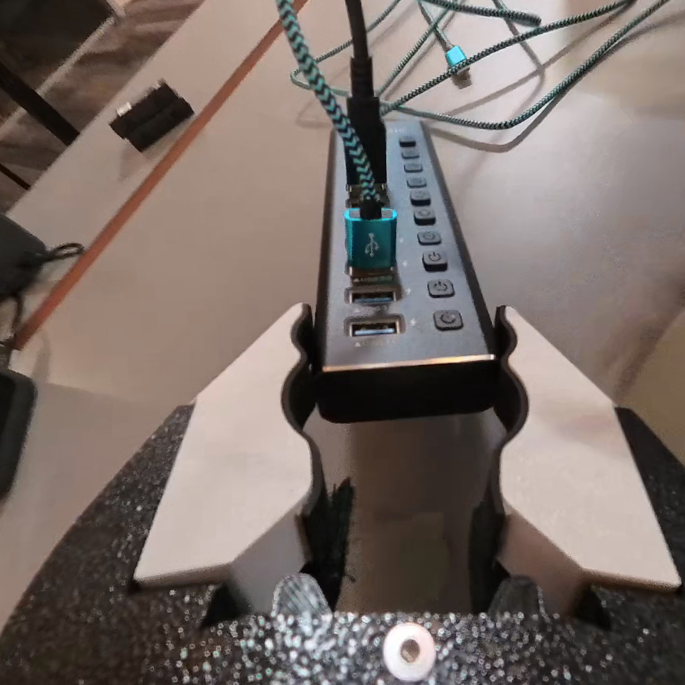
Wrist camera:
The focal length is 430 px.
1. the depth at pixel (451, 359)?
I'd estimate 10.6 centimeters.
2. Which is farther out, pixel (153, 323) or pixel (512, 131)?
Farther: pixel (153, 323)
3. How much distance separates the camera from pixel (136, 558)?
Roughly 6.7 centimeters.
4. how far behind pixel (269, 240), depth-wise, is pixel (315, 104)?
5.0 centimeters.
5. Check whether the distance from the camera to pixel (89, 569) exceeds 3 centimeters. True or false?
True.
